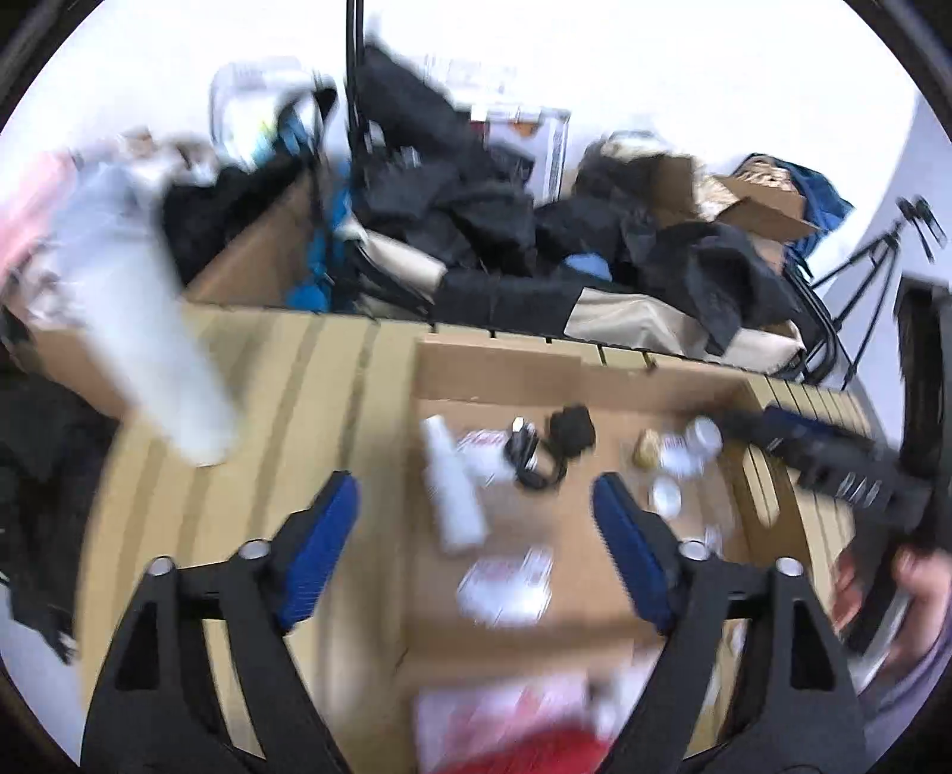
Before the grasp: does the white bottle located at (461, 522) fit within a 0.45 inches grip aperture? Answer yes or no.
No.

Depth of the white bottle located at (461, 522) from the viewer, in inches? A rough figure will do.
Approx. 8 inches.

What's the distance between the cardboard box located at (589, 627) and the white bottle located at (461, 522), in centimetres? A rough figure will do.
Approx. 12 centimetres.

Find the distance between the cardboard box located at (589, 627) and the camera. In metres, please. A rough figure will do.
Approx. 0.19 metres.

